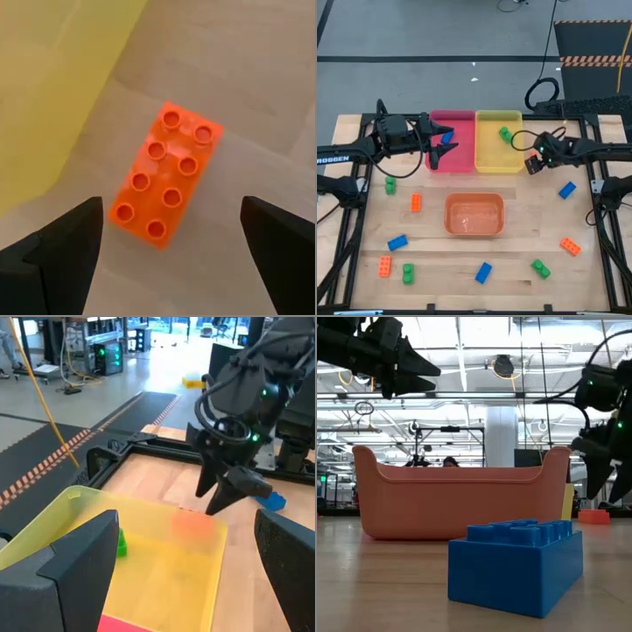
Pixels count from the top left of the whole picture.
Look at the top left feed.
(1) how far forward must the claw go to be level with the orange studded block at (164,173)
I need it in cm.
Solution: 2.0
